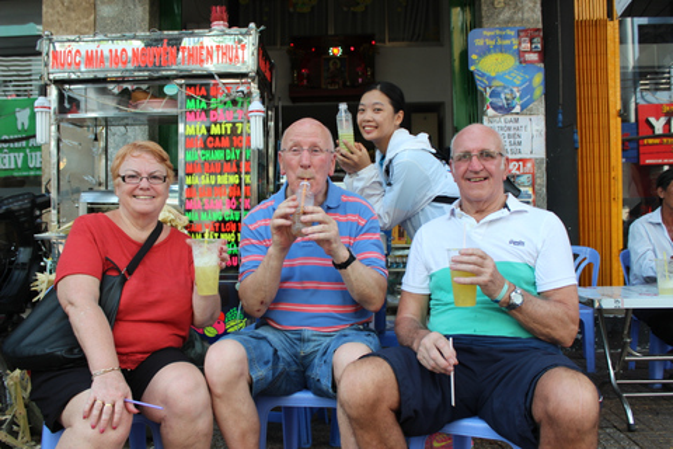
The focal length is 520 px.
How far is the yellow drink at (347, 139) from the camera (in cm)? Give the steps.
Edges: (345, 129), (345, 147)
True size ≈ 9.5 cm
Apparent size = 147 − 129 = 18 px
Depth = focal length × true size ÷ apparent size = 520 × 9.5 ÷ 18 = 274.4 cm
